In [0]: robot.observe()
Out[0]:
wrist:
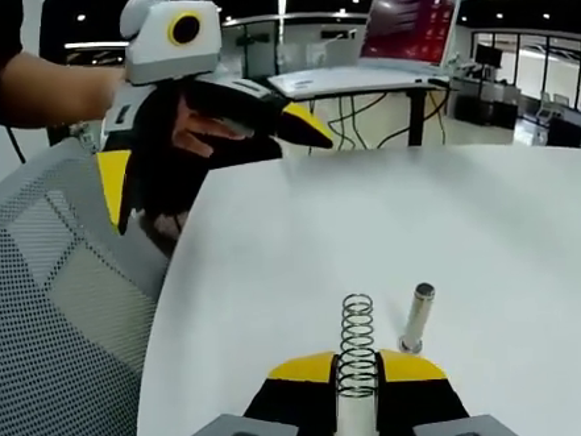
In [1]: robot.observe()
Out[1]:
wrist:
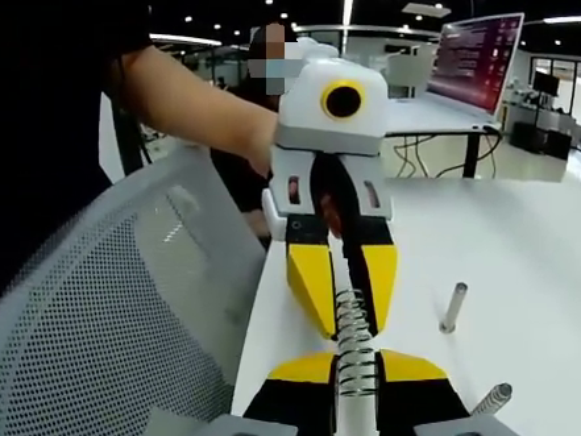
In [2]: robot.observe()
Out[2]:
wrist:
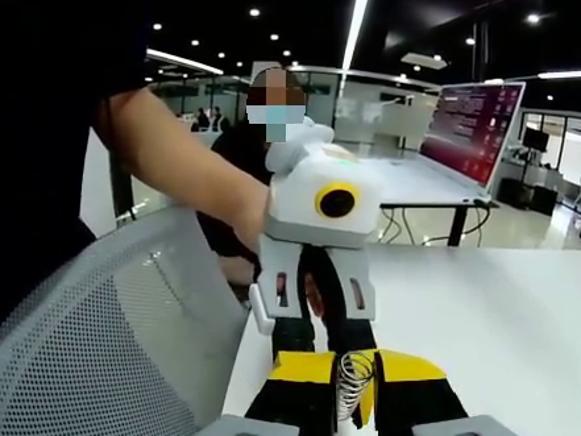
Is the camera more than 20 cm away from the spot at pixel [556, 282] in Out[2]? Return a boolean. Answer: true
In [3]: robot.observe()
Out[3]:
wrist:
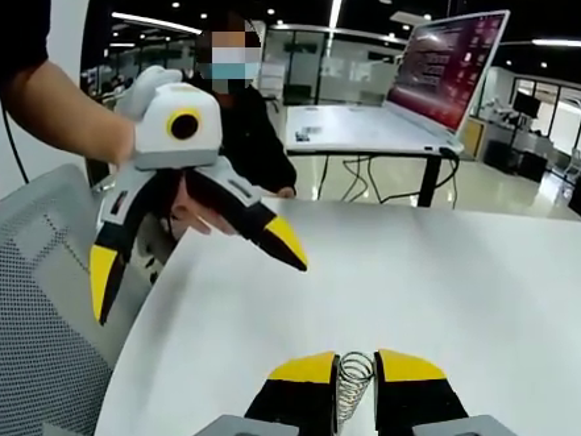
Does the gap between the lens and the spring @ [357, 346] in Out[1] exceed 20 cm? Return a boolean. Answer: false
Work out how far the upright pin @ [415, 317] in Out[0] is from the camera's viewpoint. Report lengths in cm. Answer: 14.3
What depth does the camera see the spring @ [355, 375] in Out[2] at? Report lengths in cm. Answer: 10.7
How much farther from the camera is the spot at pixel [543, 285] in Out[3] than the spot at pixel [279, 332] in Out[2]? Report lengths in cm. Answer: 13.2
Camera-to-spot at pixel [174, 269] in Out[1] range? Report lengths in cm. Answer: 25.4
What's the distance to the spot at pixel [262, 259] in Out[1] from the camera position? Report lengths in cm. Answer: 37.4
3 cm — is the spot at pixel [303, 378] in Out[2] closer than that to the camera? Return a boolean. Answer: false
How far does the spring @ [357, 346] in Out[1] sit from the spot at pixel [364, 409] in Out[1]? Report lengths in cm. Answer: 11.3
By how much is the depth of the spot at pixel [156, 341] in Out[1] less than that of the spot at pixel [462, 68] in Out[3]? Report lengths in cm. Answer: 12.1
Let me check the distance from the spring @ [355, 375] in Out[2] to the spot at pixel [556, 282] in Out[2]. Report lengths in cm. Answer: 61.3
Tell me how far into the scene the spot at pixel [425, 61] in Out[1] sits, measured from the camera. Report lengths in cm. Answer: 452.9
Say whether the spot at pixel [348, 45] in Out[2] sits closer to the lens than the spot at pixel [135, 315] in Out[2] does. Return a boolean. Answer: false
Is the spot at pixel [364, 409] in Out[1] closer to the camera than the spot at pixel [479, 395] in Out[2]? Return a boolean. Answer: true
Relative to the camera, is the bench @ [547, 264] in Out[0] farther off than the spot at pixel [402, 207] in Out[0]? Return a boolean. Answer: false
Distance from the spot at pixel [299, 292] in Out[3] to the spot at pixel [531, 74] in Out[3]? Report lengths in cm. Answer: 688.1
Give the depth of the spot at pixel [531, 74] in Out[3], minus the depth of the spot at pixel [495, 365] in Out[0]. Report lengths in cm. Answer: 361.4
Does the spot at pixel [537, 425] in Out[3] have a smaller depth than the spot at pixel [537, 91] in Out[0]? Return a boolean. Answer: true
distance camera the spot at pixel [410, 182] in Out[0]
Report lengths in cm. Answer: 38.0
